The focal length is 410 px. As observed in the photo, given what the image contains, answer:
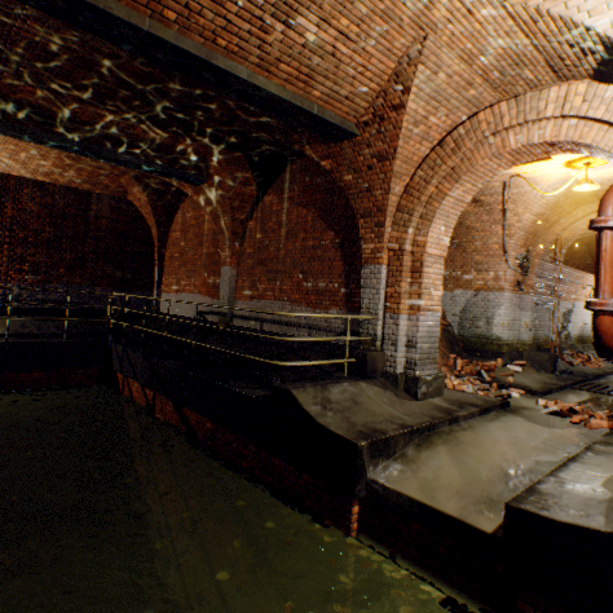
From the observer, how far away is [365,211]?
24.6ft

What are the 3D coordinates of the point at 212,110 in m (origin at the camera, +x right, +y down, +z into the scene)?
(-1.66, -3.48, 7.13)

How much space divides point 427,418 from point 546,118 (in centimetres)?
455

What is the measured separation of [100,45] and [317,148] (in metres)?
3.68

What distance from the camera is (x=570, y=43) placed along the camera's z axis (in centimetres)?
450

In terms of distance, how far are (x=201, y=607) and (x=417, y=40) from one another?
30.6 feet

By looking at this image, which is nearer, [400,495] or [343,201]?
[400,495]

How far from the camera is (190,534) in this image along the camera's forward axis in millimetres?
7835

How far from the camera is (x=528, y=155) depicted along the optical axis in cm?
626

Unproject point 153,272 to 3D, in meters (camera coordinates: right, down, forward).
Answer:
(-5.39, -1.24, 14.54)

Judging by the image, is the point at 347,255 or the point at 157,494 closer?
the point at 347,255

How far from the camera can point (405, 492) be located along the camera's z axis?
4.70 metres

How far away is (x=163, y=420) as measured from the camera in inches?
350

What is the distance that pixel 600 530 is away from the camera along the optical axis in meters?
3.19

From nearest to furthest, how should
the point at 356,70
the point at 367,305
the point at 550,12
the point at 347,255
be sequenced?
the point at 550,12, the point at 356,70, the point at 367,305, the point at 347,255

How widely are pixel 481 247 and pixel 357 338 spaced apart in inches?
236

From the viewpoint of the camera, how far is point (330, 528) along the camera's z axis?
519 centimetres

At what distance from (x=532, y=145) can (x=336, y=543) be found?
603 cm

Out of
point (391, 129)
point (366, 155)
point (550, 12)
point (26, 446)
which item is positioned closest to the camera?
point (550, 12)

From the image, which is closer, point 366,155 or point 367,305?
point 366,155

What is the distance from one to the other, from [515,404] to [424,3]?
704cm

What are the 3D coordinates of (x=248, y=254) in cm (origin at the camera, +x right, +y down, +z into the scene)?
(-151, -140, 1078)

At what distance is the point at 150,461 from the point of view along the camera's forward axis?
30.4 ft
